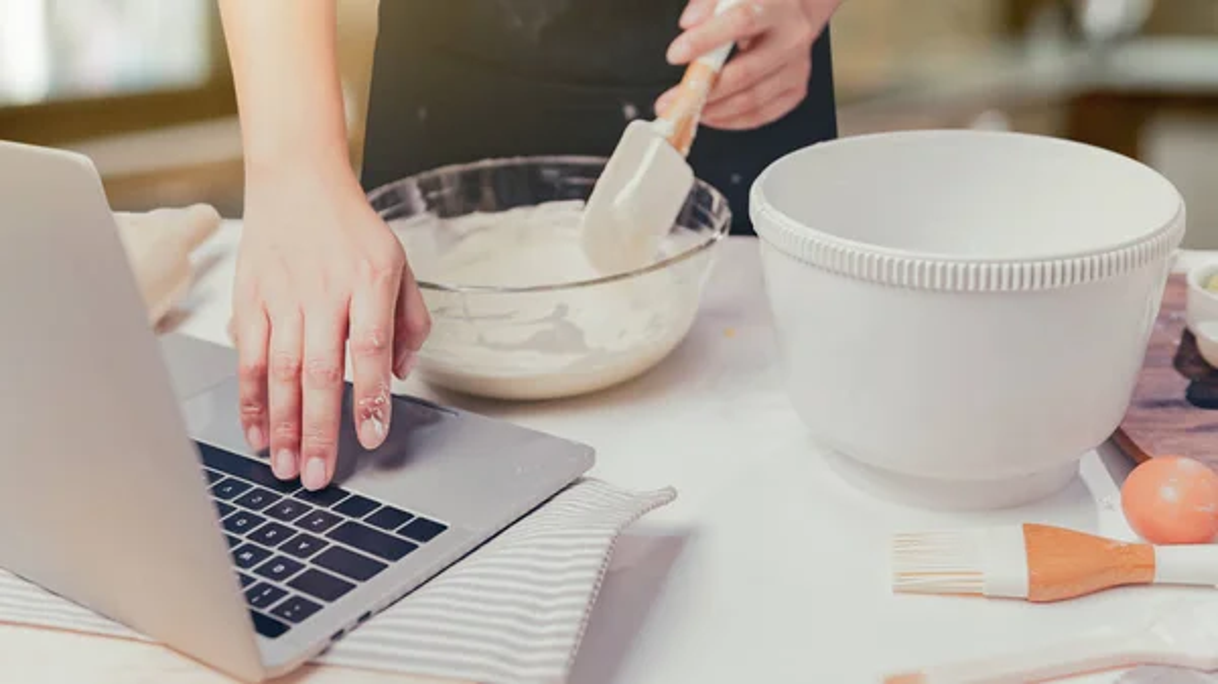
(1) How far does the large white ceramic bowl at (x=963, y=305) lie from the point of view of this shot (meters)?
Solution: 0.946 m
(2) How far into the scene is the glass mixing bowl at (x=557, y=307), counting from the camera (meters)?
Solution: 1.123 m
(3) The white spatula head at (x=636, y=199) is less than 2 m from camera, true? (yes/no)
Solution: yes
(4) how far away is the surface at (x=305, y=90) from the camera in this shot
(in meters)
Solution: 1.155 m
(5) Range to the laptop keyboard at (x=303, y=538) (meters)?
Solution: 0.956 m
(6) Report the depth value at the surface at (x=59, y=208). (in meters)
Solution: 0.775 m
